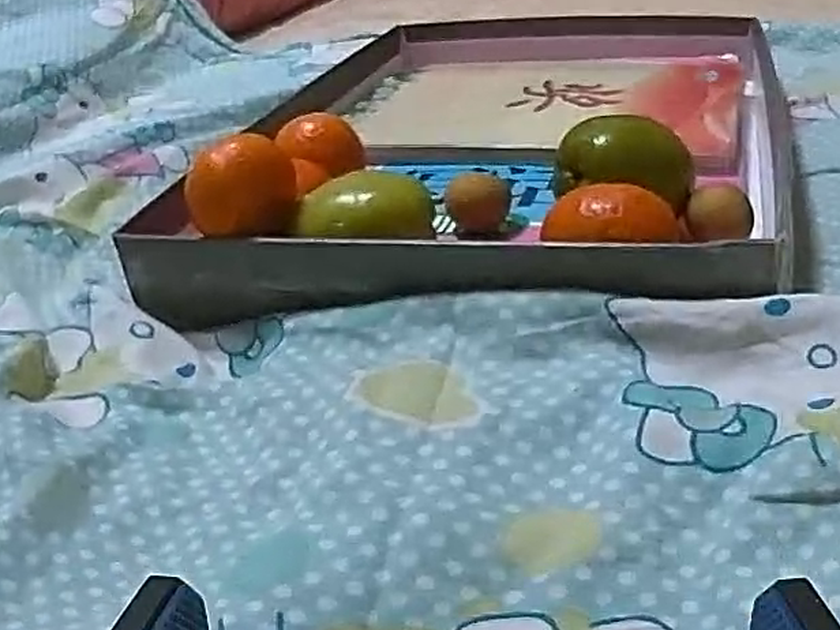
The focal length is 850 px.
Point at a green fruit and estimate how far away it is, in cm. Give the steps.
Pixel: (368, 203)
Edge pixels: (299, 204), (432, 204)
Size in pixels = 432 - 299 = 133 px
Actual size: about 4.4 cm
Depth = focal length * actual size / size in pixels = 850 * 4.4 / 133 = 28.1 cm
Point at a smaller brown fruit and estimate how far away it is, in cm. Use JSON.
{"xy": [717, 210], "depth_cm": 26.9}
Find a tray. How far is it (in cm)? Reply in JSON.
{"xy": [483, 86], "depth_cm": 43.5}
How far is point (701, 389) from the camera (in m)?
0.210
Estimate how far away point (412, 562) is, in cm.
18.0
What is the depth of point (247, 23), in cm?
73.9
